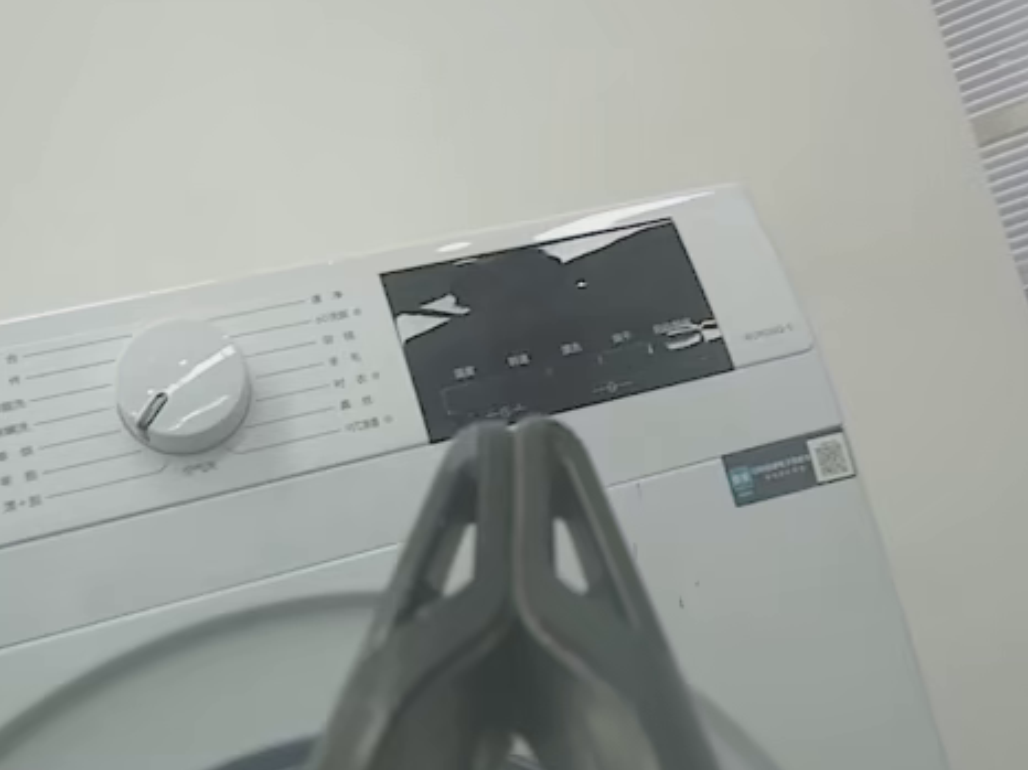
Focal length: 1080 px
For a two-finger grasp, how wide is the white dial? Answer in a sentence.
A grasp on the white dial requires a jaw opening of about 2.2 inches.

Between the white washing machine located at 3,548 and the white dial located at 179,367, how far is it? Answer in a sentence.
The estimated distance from the white washing machine located at 3,548 to the white dial located at 179,367 is 3.9 inches.

